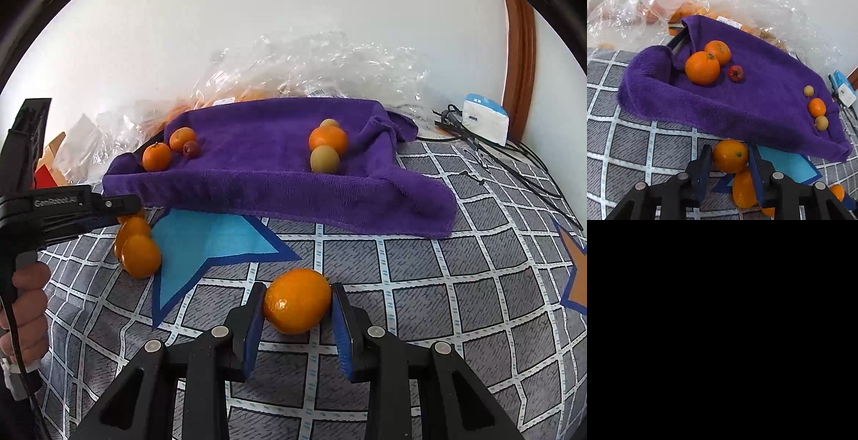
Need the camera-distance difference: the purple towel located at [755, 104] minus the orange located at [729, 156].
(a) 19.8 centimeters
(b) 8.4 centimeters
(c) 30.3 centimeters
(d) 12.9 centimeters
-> (b)
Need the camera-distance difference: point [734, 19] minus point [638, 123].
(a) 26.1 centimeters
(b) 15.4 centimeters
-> (b)
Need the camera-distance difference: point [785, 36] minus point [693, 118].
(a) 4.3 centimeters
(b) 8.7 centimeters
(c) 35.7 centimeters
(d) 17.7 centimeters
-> (d)
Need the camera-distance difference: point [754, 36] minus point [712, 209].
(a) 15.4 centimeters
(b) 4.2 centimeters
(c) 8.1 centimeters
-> (a)
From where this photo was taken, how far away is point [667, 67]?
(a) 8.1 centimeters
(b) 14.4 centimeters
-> (b)
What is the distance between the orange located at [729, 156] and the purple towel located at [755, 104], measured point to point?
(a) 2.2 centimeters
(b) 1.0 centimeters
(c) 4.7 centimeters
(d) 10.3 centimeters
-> (d)
